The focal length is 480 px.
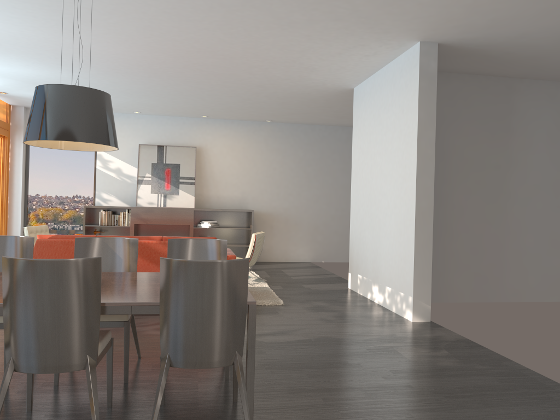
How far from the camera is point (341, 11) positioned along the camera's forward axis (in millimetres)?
4679

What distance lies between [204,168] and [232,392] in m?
7.83

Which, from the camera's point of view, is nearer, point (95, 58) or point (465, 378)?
point (465, 378)

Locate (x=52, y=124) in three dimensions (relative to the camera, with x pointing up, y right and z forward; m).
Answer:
(0.48, -1.34, 2.86)

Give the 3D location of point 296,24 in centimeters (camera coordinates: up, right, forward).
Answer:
(188, 17, 505)

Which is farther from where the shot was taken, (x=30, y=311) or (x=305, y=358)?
(x=305, y=358)

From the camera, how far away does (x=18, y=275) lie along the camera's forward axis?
2.34 meters

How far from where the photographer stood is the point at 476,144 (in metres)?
6.70

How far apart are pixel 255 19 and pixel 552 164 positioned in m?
4.78

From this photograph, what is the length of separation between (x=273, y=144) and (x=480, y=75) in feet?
16.9

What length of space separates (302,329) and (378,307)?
158 cm

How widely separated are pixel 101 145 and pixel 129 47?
3023mm

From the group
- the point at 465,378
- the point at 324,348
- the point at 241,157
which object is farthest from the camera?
the point at 241,157

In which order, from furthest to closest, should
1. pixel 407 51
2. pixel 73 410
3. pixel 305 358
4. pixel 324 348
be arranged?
pixel 407 51 > pixel 324 348 > pixel 305 358 > pixel 73 410

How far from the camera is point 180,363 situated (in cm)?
256

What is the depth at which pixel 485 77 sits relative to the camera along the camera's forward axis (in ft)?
22.1

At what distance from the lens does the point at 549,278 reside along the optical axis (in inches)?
272

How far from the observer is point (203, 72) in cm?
696

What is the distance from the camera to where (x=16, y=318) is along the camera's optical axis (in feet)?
7.80

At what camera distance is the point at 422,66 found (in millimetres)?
5439

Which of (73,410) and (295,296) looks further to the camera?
(295,296)

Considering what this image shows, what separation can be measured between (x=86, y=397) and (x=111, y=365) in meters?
0.38

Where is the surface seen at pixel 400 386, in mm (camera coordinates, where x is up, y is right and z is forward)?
(-1280, 852, 3427)
